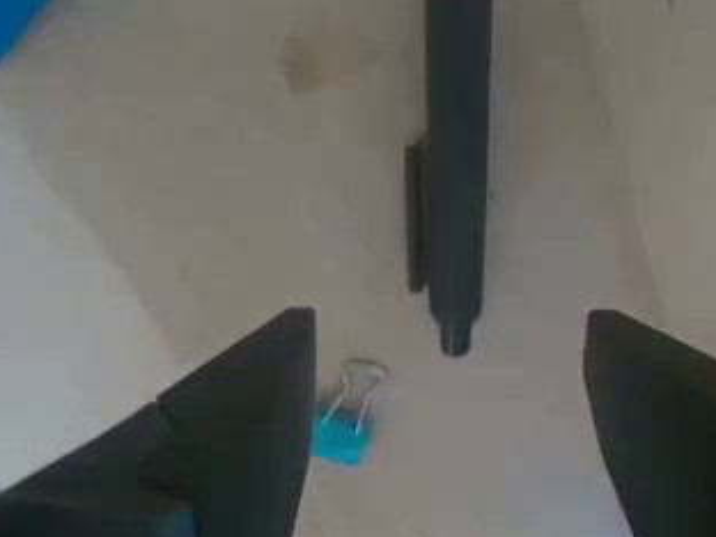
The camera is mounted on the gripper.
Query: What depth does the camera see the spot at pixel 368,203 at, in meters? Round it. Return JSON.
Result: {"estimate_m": 0.13}
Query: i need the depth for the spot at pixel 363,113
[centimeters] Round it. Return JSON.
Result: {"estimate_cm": 12}
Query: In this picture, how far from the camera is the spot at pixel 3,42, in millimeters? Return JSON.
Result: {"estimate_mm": 112}
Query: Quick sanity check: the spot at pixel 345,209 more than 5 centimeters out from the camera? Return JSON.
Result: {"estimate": true}
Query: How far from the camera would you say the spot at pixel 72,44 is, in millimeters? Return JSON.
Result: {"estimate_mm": 118}
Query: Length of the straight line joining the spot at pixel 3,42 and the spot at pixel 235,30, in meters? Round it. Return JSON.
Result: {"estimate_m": 0.03}
